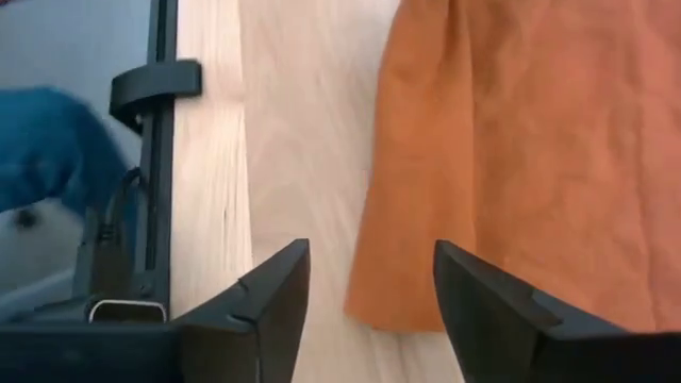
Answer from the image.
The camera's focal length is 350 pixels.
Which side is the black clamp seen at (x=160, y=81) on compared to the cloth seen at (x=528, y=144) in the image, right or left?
left
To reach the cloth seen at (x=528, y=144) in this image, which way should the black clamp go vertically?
down
